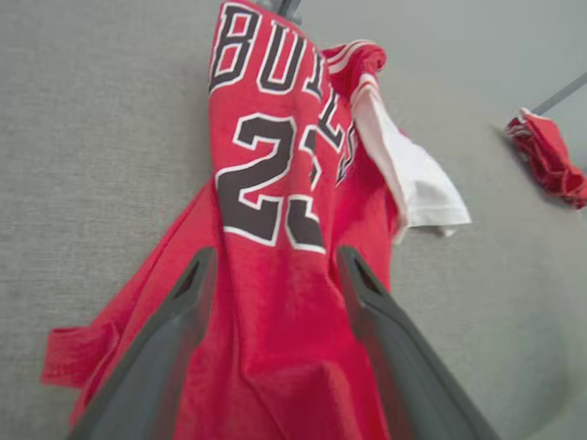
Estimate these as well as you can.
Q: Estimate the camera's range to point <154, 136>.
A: 0.201 metres
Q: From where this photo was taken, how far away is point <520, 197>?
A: 0.414 metres
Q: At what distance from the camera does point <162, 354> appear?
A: 0.065 metres
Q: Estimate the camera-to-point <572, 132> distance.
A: 1.236 metres
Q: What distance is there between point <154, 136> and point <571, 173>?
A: 0.534 metres
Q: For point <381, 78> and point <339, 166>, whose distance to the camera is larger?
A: Point <381, 78>
